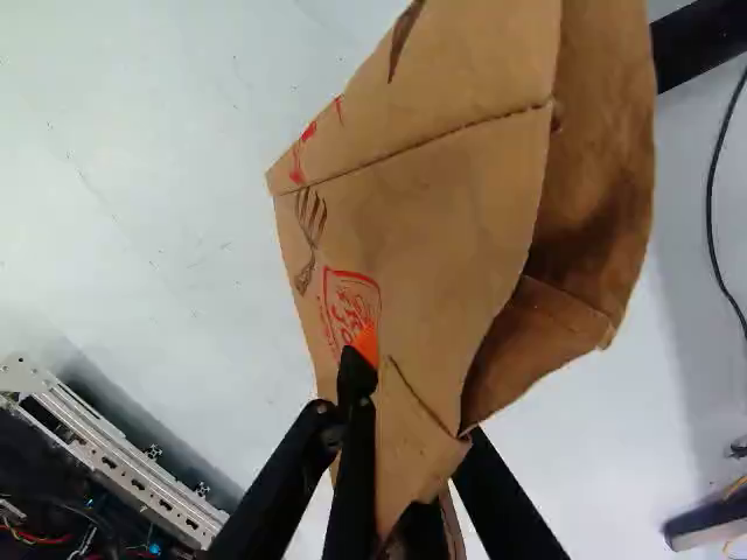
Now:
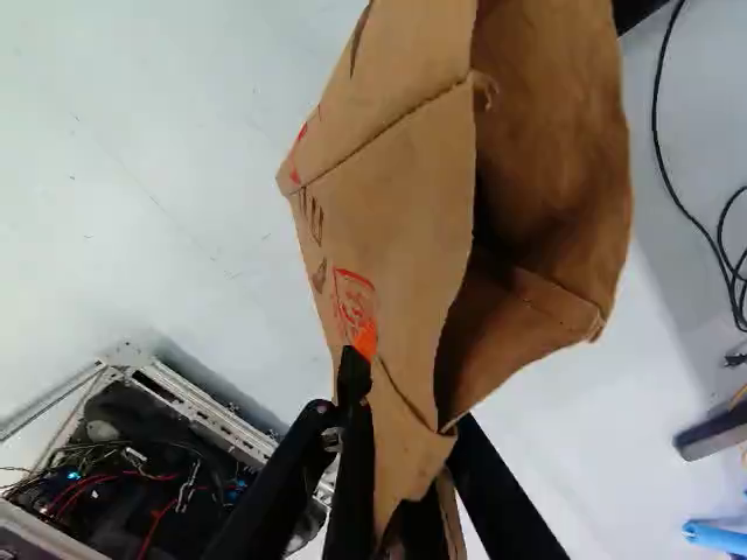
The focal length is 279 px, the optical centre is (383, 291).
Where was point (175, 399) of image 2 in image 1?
[75, 439]
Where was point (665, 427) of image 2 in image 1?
[655, 512]
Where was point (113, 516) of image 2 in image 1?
out of view
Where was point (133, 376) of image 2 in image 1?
[21, 404]
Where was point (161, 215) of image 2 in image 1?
[91, 197]
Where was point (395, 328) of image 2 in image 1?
moved
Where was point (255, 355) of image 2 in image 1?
[193, 388]
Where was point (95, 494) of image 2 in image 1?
out of view
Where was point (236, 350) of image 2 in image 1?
[169, 380]
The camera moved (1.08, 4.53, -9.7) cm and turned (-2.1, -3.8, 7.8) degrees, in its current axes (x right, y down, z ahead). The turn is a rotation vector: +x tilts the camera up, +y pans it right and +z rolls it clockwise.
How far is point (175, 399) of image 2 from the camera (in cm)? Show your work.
Match in image 1: (75, 439)
Lens distortion: too large to triangulate
Estimated depth ≈ 48.3 cm
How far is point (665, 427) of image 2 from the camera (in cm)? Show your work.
Match in image 1: (655, 512)
Lens distortion: too large to triangulate
Estimated depth ≈ 63.4 cm
